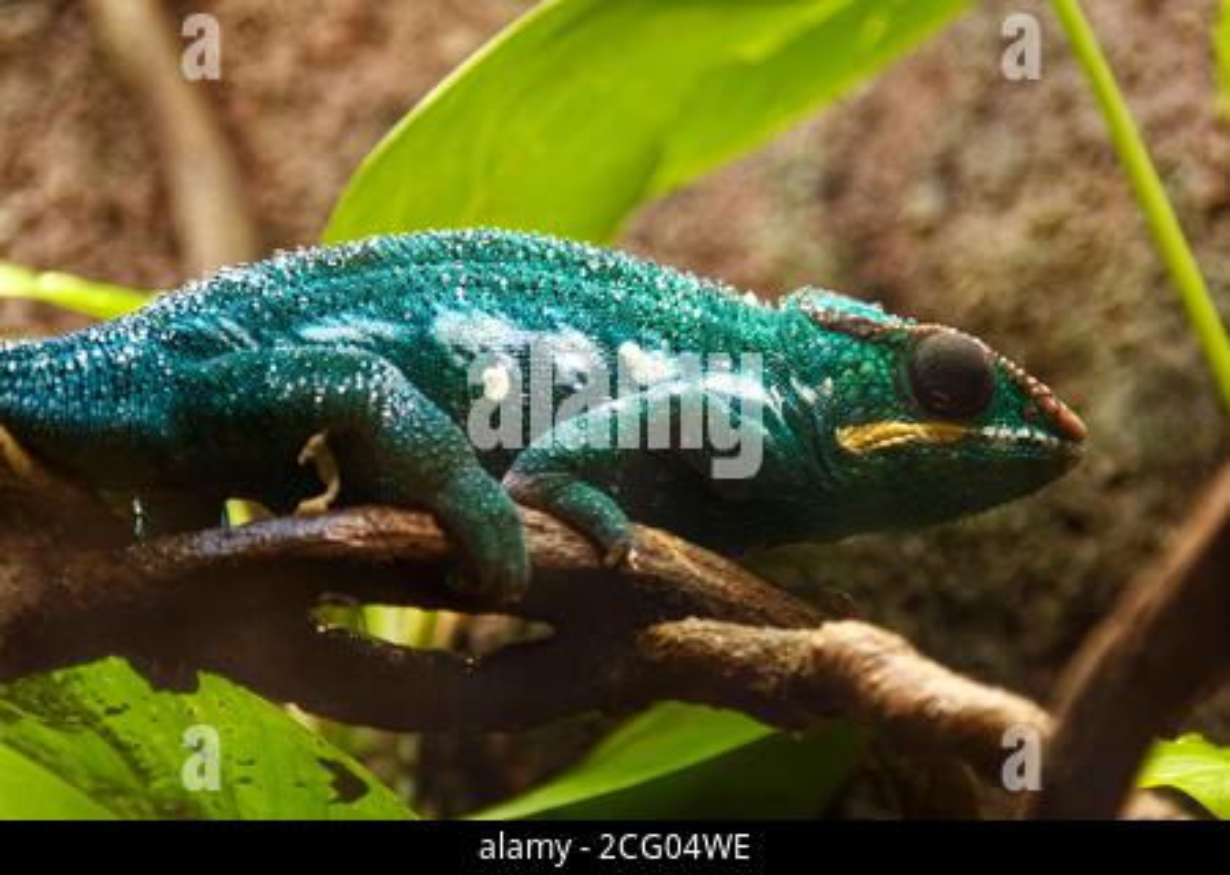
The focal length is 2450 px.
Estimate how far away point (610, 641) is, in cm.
33.7
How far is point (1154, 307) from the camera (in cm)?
43.1
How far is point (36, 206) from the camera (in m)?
0.430
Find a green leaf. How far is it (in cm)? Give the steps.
Location: (695, 769)
Edge pixels: (476, 816), (859, 753)
Size in the image = sqrt((859 - 476)^2 + (816 - 753)^2) = 388 px
Real size ≈ 6.2 cm
Distance = focal length * real size / size in the image = 2450 * 6.2 / 388 = 39.1 cm
